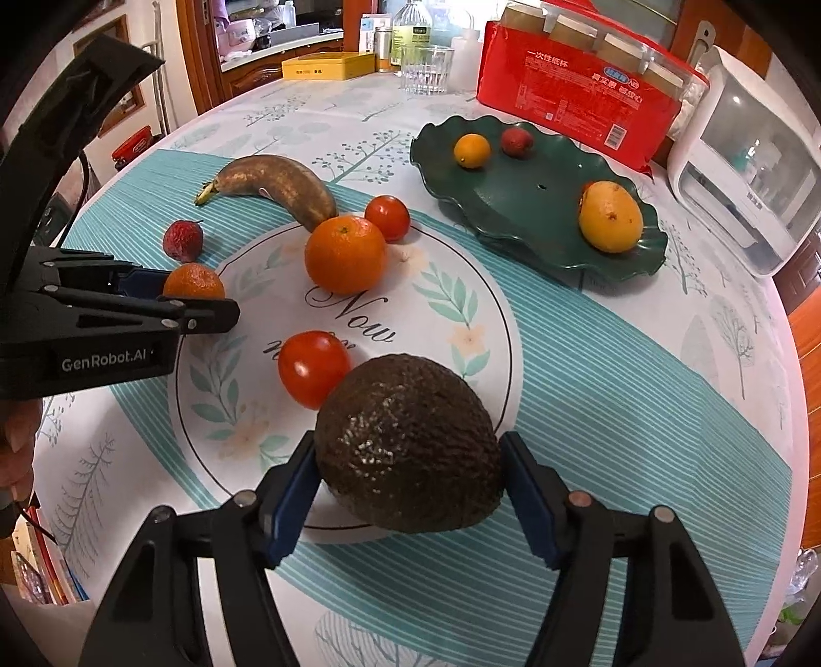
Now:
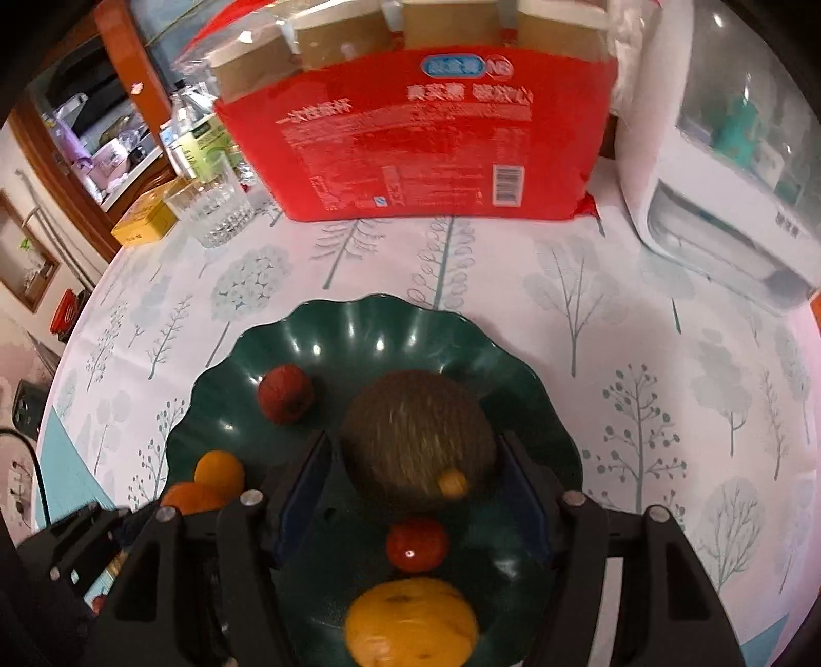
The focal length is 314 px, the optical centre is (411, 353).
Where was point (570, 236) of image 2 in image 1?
[637, 176]
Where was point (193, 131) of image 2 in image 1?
[414, 27]
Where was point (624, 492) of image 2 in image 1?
[671, 257]
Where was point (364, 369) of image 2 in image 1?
[551, 156]
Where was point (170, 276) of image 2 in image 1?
[370, 93]
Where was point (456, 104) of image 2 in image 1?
[609, 89]
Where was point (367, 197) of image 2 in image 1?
[543, 110]
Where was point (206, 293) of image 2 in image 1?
[418, 106]
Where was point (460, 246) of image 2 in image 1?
hidden
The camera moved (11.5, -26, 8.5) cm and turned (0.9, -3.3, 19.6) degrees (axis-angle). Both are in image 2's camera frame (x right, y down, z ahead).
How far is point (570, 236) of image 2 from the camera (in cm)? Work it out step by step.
Same point in image 1: (637, 176)
Lens distortion: too large to triangulate
Depth ≈ 21.8 cm
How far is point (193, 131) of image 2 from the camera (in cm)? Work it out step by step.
Same point in image 1: (414, 27)
Lens distortion: too large to triangulate
Depth ≈ 25.8 cm
